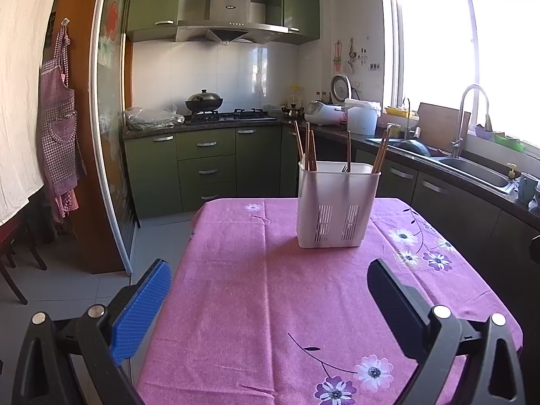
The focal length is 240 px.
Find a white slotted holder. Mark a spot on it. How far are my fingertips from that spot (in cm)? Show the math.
Where the fingertips would meet: pixel (267, 258), depth ≈ 13.1 cm
White slotted holder: pixel (335, 201), depth ≈ 40.3 cm
Ahead = object depth - fingertip depth = 40.3 - 13.1 = 27.2 cm
Right of the fingertips ≈ 11.8 cm
Down from the fingertips ≈ -2.5 cm
Straight-line distance = √(ahead² + right² + down²) = √(27.2² + 11.8² + (-2.5)²) = 29.8 cm
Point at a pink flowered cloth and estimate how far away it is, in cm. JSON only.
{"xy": [273, 342], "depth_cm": 25.9}
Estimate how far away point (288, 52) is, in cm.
223.4
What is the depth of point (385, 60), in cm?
141.4
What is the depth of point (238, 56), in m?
2.058
